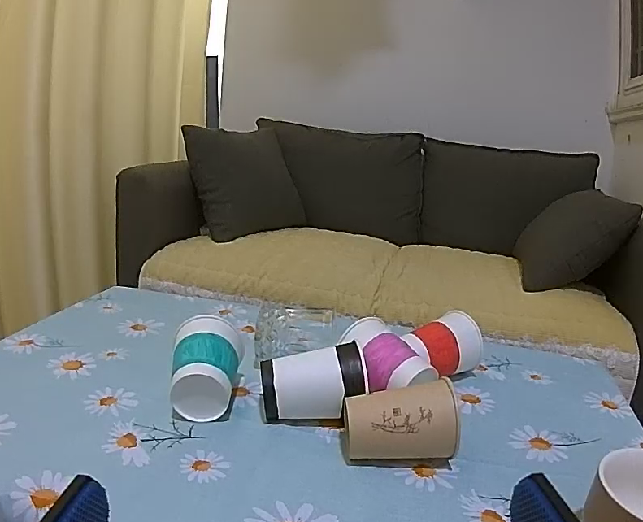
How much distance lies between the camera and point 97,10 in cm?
119.0

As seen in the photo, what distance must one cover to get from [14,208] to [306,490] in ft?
3.50

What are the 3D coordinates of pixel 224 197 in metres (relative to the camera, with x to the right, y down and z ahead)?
(-0.253, -0.170, 1.299)

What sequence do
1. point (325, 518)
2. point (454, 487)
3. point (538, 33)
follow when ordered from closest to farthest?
point (325, 518) < point (454, 487) < point (538, 33)

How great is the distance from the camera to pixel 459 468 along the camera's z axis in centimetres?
38.4

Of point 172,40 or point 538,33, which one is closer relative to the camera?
point 538,33

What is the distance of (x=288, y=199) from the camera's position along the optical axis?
1.47 metres

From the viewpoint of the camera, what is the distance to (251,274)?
3.672 ft

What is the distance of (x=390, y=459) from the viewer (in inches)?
15.11

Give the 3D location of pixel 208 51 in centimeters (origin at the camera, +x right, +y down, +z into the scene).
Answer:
(-44.3, -86.4, 187.1)

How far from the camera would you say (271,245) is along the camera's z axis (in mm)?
1259

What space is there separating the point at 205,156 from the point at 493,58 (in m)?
1.00

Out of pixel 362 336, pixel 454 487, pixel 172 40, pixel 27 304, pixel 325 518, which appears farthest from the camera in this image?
pixel 172 40

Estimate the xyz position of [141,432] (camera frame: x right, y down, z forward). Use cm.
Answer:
(-16.1, 14.8, 40.4)

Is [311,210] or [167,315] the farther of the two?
[311,210]

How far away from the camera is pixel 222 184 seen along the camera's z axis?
4.269ft

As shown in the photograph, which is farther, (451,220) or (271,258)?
(451,220)

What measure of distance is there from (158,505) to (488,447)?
294 millimetres

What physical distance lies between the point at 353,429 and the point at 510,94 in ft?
4.88

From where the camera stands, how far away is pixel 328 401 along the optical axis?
428 millimetres

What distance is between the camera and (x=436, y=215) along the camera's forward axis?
1.51 metres

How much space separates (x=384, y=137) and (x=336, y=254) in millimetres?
499

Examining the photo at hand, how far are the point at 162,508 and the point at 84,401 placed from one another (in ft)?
0.60
